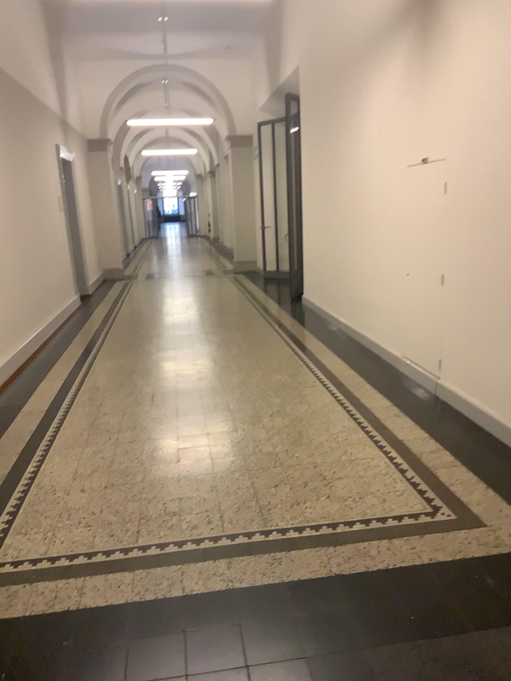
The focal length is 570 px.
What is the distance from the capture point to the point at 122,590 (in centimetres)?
225

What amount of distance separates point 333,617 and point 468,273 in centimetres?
251

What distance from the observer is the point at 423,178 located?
14.2 feet

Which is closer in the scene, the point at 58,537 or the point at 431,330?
the point at 58,537

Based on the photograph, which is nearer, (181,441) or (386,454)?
(386,454)

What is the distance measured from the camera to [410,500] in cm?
285

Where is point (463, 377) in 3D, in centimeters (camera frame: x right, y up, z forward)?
(145, -31, 393)

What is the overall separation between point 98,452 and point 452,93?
10.9 feet

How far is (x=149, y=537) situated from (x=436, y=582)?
1.27 metres

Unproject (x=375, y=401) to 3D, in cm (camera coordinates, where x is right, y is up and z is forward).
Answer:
(91, -52, 424)

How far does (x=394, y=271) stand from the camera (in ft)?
16.2

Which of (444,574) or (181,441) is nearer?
(444,574)

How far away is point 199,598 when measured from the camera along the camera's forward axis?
7.15ft

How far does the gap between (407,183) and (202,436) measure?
2630mm

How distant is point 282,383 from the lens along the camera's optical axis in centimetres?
472

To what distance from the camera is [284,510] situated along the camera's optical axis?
2.80 m

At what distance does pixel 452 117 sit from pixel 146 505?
3160 millimetres

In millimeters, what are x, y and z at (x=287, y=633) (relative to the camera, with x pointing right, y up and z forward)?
(116, -1057, 1991)

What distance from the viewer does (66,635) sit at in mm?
2023

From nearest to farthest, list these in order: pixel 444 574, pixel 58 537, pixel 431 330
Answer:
1. pixel 444 574
2. pixel 58 537
3. pixel 431 330

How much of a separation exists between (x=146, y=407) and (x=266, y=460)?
4.28 feet

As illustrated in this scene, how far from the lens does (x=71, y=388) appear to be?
4.80m

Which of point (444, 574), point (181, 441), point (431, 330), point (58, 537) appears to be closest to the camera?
point (444, 574)
